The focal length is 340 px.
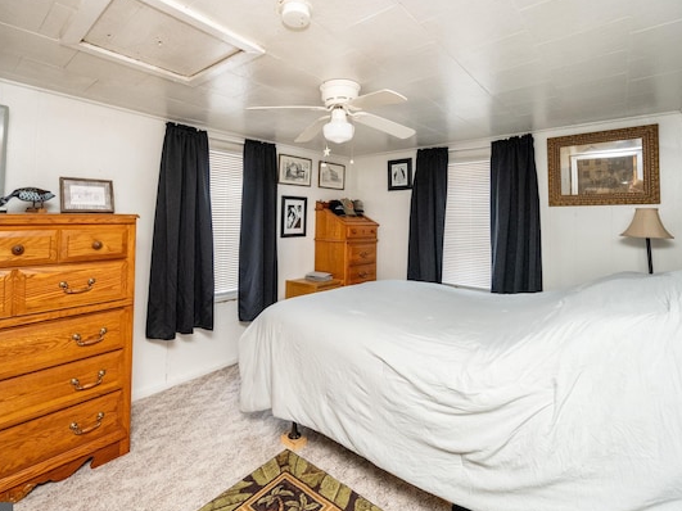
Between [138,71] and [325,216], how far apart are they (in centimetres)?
249

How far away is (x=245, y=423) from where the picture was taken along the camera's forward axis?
2455 mm

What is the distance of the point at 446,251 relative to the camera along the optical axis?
3.96 meters

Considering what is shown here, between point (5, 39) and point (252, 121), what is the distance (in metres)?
1.60

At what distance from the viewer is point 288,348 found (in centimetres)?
208

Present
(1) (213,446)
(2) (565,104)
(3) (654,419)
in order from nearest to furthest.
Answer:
(3) (654,419)
(1) (213,446)
(2) (565,104)

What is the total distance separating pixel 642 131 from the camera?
111 inches

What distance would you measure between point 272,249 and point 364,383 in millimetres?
2254

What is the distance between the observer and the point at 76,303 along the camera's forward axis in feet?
6.08

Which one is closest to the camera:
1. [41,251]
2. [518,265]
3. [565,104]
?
[41,251]

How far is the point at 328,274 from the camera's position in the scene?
4.08m

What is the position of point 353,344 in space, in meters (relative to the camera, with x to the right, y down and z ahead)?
(0.07, 0.47, 1.82)

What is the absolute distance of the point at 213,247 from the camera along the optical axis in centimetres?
333

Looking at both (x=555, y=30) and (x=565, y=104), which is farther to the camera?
(x=565, y=104)

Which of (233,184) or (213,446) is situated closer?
(213,446)

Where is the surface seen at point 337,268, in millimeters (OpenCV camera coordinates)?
(-53, 162, 4081)

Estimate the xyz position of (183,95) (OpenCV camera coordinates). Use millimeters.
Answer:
(-1114, -1123, 2397)

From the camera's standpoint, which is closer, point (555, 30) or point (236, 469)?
point (555, 30)

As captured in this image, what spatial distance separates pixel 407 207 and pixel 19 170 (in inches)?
141

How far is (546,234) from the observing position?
10.9 feet

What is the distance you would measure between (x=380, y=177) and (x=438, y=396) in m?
3.38

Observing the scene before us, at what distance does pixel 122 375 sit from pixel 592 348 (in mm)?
2416

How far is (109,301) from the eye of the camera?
1.98 m
